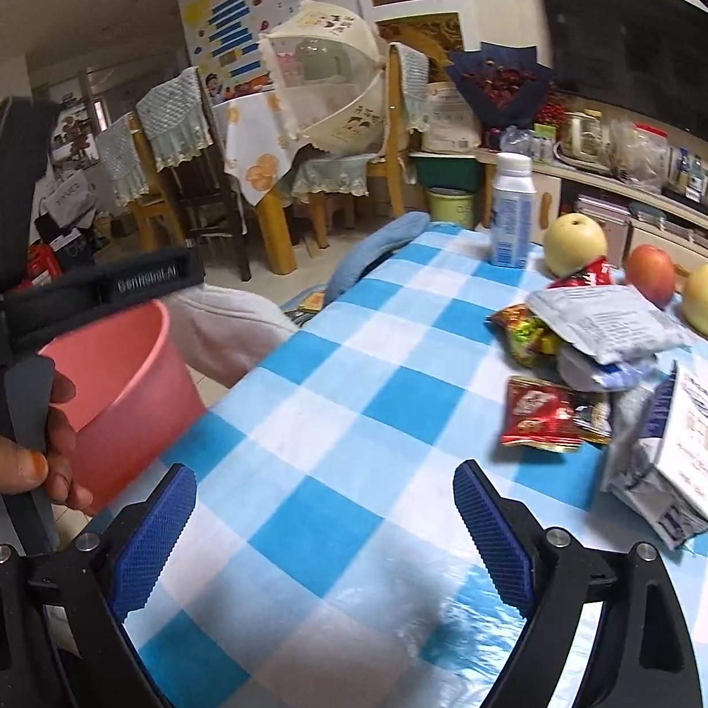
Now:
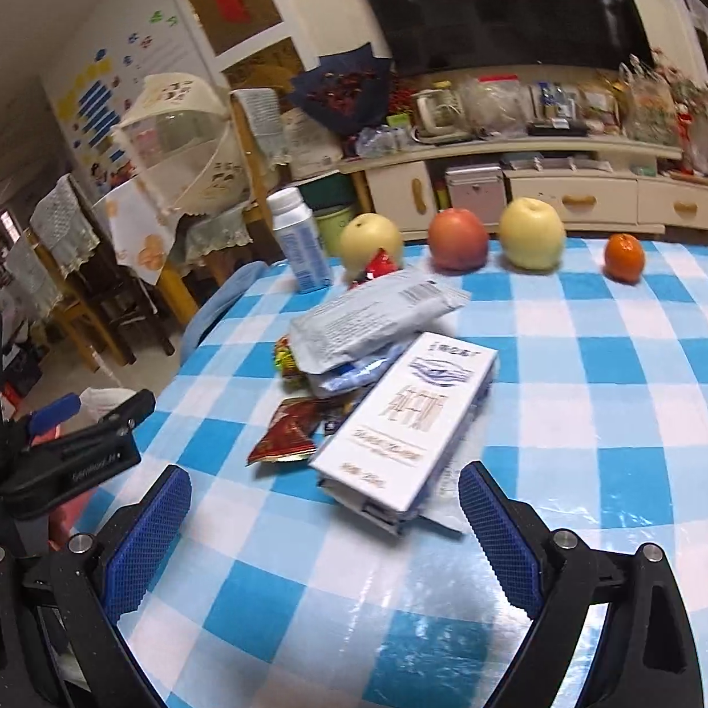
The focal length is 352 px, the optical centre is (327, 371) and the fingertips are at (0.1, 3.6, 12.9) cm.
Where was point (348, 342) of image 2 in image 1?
[624, 342]
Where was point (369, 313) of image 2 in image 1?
[632, 320]
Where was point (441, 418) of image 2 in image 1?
out of view
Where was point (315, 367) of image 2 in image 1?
[596, 355]
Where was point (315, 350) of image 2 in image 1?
[588, 336]
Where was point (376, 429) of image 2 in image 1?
[687, 443]
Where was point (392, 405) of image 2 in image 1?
[688, 423]
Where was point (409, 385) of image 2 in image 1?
[690, 408]
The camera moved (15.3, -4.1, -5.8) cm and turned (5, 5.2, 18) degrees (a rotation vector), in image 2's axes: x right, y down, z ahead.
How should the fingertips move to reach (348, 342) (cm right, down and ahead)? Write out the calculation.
Match in image 1: (624, 342)
Lens distortion: too large to triangulate
Estimated depth: about 25.0 cm
Right of the camera = (x - centre x) * depth / focal length = (348 - 327) * 25.0 / 352 = 1.5 cm
Down from the camera = (y - centre y) * depth / focal length = (342 - 371) * 25.0 / 352 = -2.1 cm
From the fingertips = (right, down, depth) - fingertips = (1.5, -2.1, 25.0) - (0.1, 3.6, 12.9) = (1.4, -5.7, 12.1) cm
Would closing now pinch that exact spot? no
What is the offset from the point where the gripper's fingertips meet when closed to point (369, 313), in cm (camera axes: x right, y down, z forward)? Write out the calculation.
Match in image 1: (632, 320)
Lens distortion: too large to triangulate
Estimated depth: about 26.5 cm
Right of the camera = (x - centre x) * depth / focal length = (369 - 327) * 26.5 / 352 = 3.2 cm
Down from the camera = (y - centre y) * depth / focal length = (313 - 371) * 26.5 / 352 = -4.4 cm
From the fingertips = (right, down, depth) - fingertips = (3.2, -4.4, 26.5) - (0.1, 3.6, 12.9) = (3.1, -8.0, 13.6) cm
Would closing now pinch that exact spot? no
